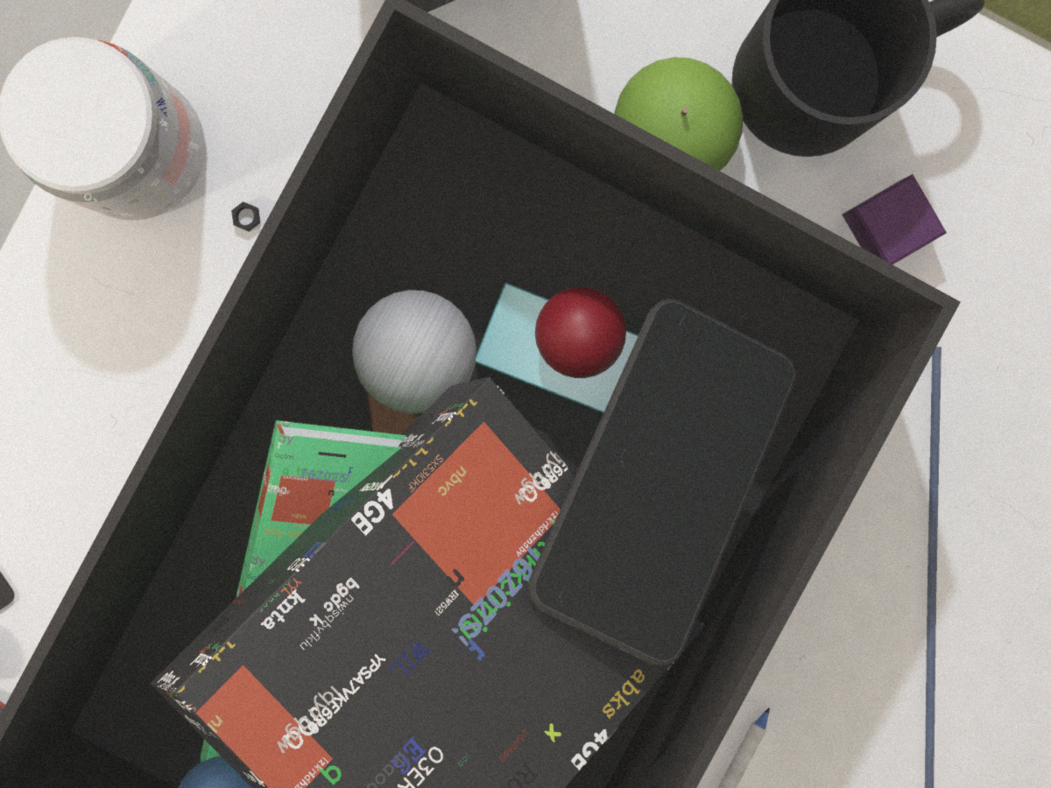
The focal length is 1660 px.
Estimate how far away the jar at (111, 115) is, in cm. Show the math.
Actual size: about 7.1 cm
Edges: (54, 196), (147, 66)
Apparent size = sqrt((147 - 54)^2 + (196 - 66)^2) = 160 px
Distance from the camera = focal length * actual size / apparent size = 1660 * 7.1 / 160 = 73.7 cm
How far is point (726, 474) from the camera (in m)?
0.701
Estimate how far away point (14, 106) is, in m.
0.719
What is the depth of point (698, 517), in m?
0.695
